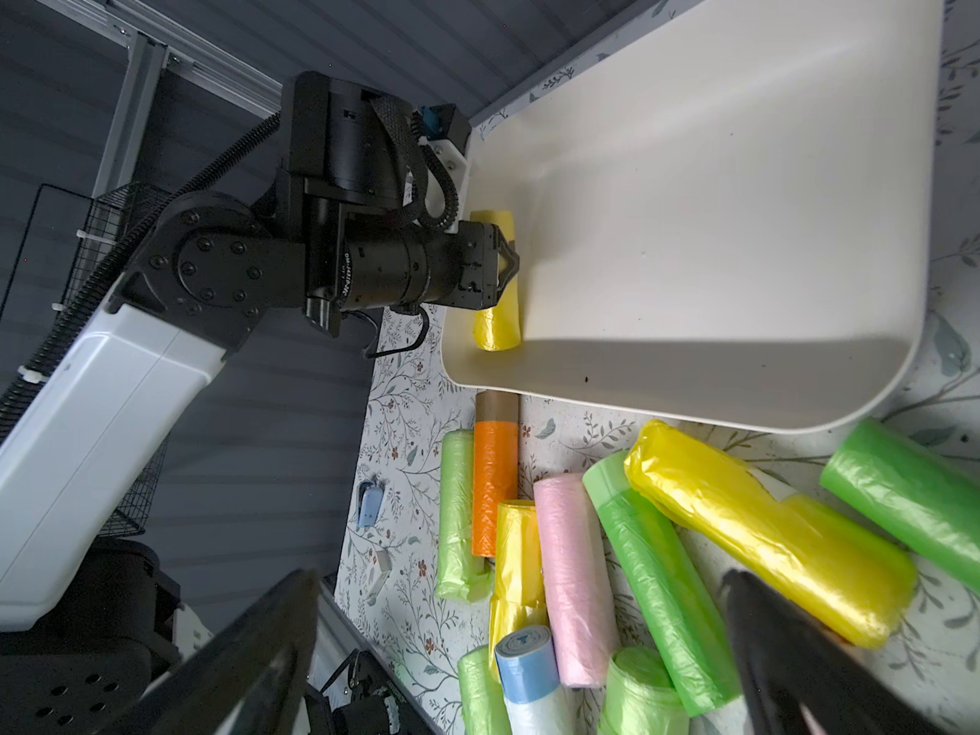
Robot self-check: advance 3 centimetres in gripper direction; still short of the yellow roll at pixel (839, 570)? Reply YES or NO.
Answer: YES
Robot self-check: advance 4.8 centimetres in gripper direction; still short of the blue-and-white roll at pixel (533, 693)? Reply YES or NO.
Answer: YES
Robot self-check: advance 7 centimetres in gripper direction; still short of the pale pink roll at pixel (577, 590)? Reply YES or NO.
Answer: YES
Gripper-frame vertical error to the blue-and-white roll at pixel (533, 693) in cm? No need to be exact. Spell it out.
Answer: twenty-three centimetres down
